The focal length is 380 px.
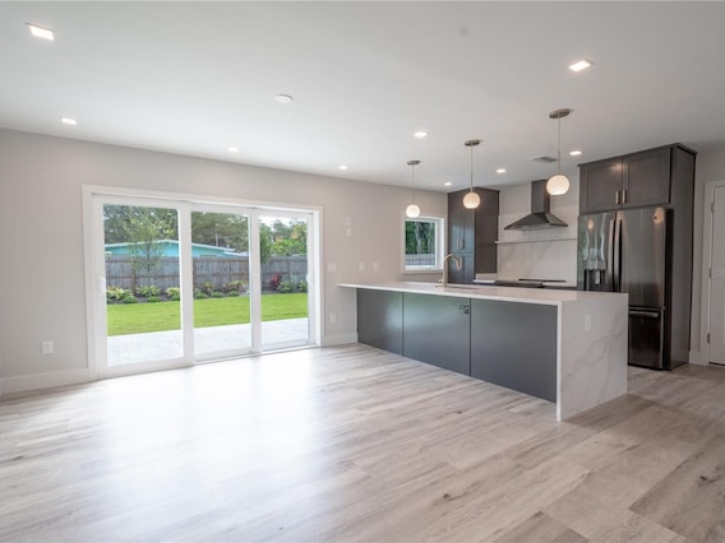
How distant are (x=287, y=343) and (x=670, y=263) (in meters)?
4.75

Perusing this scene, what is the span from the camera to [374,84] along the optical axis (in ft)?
8.88

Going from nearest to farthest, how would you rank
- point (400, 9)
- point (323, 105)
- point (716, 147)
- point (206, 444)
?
point (400, 9)
point (206, 444)
point (323, 105)
point (716, 147)

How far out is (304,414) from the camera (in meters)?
3.06

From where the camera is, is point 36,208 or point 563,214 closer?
point 36,208

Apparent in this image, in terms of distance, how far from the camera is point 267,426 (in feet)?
9.34

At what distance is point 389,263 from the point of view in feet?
20.8

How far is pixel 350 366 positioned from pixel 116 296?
2711 millimetres

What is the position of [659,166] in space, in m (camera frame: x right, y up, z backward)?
(3.29, 1.17, -4.33)

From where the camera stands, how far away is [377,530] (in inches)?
69.2

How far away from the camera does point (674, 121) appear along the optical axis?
11.5 ft

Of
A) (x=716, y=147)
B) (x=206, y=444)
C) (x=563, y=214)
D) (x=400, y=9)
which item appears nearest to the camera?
(x=400, y=9)

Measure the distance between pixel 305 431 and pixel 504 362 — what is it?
1994 millimetres

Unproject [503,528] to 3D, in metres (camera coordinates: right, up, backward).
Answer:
(0.65, -1.19, -1.78)

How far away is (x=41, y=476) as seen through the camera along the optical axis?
2.19 m

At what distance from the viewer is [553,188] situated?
11.2 feet

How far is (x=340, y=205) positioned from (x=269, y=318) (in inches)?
76.3

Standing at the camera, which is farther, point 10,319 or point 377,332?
point 377,332

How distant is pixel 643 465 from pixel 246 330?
4316mm

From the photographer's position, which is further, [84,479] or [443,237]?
[443,237]

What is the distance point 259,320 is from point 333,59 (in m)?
3.58

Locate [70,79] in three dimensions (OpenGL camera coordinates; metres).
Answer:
(-1.99, 1.31, -2.56)

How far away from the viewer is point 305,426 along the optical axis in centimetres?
286
